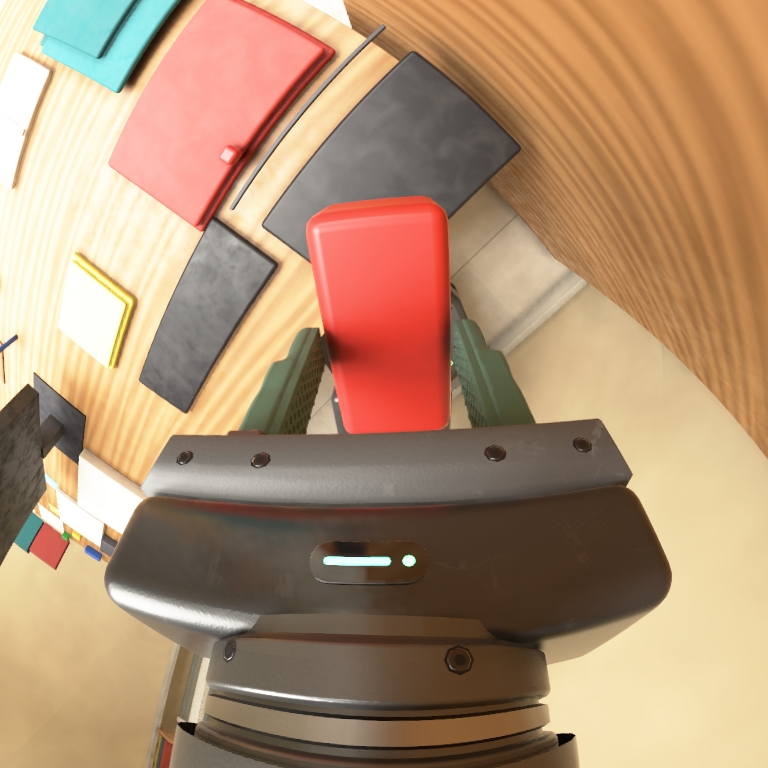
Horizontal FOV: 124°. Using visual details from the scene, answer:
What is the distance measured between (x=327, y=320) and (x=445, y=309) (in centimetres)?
5.2

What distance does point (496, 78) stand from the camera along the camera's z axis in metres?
0.338

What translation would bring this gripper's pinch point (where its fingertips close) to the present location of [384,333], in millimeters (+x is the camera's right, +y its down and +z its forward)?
(-1, -3, -6)

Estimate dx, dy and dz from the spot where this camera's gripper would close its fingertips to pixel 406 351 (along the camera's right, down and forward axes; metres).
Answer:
(0.009, 0.005, -0.001)

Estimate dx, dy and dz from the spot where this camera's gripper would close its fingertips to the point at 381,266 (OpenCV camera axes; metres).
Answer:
(-0.003, -0.028, -0.023)

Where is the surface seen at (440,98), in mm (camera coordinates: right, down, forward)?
(79, -398, 378)

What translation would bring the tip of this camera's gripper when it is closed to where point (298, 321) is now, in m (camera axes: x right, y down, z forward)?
(-0.169, -0.103, 0.512)

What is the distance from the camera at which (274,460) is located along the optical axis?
0.073 metres

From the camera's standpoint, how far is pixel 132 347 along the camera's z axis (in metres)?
0.712

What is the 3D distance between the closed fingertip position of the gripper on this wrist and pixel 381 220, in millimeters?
56

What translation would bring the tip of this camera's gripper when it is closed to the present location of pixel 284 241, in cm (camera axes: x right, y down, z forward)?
(-15.7, -20.3, 34.6)

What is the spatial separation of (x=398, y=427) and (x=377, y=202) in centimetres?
11.4

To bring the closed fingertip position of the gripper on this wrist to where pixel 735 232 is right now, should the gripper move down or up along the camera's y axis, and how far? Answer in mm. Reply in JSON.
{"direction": "up", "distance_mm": 113}

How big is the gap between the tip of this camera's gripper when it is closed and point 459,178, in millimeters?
412

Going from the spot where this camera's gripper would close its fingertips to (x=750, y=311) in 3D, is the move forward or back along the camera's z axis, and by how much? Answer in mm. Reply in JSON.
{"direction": "forward", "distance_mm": 64}

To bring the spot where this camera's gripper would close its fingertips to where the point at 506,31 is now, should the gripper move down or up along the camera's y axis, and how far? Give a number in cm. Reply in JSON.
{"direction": "up", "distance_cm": 33.6}

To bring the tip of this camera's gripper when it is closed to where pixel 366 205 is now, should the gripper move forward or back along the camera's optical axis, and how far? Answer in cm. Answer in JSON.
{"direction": "back", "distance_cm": 2.5}

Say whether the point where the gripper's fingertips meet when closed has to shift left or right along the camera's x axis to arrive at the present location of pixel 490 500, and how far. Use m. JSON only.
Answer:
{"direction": "right", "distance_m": 0.019}

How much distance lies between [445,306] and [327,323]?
0.173 feet

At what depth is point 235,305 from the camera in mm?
636
